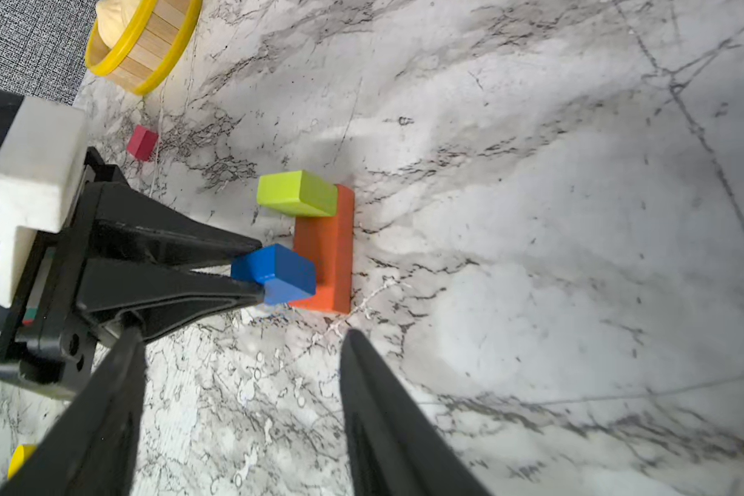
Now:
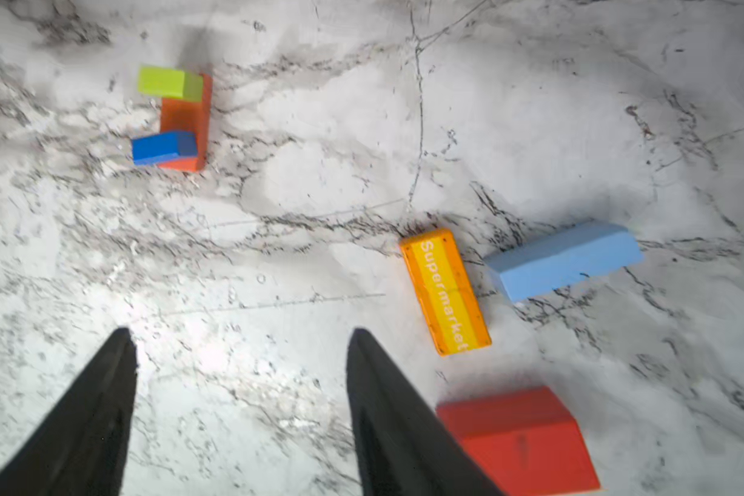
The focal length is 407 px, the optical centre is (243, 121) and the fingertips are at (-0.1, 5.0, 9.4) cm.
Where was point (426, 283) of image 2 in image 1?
out of view
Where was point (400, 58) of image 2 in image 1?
[641, 108]
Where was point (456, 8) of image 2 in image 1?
[734, 7]
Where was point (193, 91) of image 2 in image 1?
[319, 199]
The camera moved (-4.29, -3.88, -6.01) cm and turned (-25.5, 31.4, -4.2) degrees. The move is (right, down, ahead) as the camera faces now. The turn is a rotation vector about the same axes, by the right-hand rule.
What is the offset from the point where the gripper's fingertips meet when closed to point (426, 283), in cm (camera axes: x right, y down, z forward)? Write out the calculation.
In image 1: out of view, so can't triangulate
Estimated depth ≈ 22.3 cm
Right of the camera ≈ 10.1 cm
Down from the camera ≈ 8.3 cm
Offset = (right, down, depth) - fingertips = (10.1, 8.3, 22.3) - (-0.1, 5.0, 9.4) = (10.2, 3.3, 12.9) cm
Between the fingers? no
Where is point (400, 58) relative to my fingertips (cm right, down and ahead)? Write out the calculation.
In image 1: (641, 108)
Lens distortion: small
With the camera's turn undone = (641, 108) rotated by (25.5, -31.4, 4.2) degrees = (357, -43)
Disparity in y = -43 - 58 = -101 px
Pixels from centre = -43 - 121 = -164 px
Depth = (focal length × move down - pixels from centre × move ahead) / disparity = (407 × (-3.88) - (-164) × (-6.01)) / (-101) = (-1579.16 - 985.64) / (-101) = -2564.8 / (-101) = 25.4 cm
Right of the camera ≈ 9.9 cm
Down from the camera ≈ -3.7 cm
Offset = (right, down, depth) - fingertips = (9.9, -3.7, 25.4) - (-0.1, 5.0, 9.4) = (10.0, -8.7, 16.0) cm
Between the fingers? no
